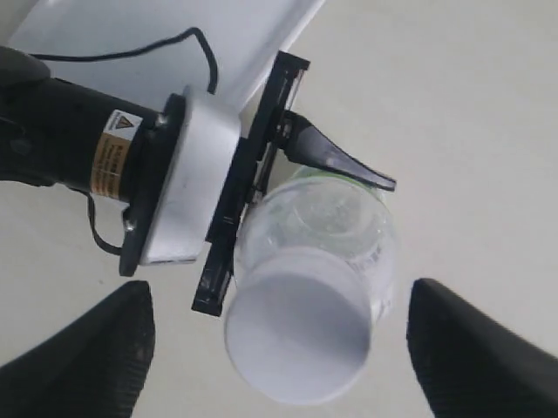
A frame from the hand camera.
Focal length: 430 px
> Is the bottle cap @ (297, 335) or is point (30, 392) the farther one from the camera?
the bottle cap @ (297, 335)
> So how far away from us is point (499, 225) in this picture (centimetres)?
32.7 centimeters
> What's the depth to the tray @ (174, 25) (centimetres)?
36.3 centimeters
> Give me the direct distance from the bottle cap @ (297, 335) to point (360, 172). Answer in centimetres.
14.8 centimeters
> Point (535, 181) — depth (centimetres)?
32.6 centimeters
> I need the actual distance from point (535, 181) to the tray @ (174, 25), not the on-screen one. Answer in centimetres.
31.2 centimeters
